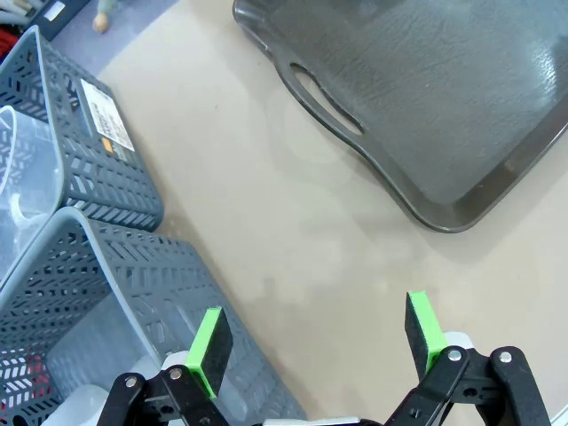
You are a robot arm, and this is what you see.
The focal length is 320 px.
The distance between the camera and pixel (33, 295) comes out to 0.188 meters.
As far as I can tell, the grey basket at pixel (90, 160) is 0.194 meters from the camera.
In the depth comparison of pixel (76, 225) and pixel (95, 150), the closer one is pixel (76, 225).
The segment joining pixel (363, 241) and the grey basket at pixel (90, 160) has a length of 0.209 meters.
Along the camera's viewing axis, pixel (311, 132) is 0.257 meters out.
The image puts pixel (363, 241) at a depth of 0.240 meters.
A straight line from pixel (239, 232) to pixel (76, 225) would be 0.132 meters long.
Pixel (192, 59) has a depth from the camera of 0.292 meters.
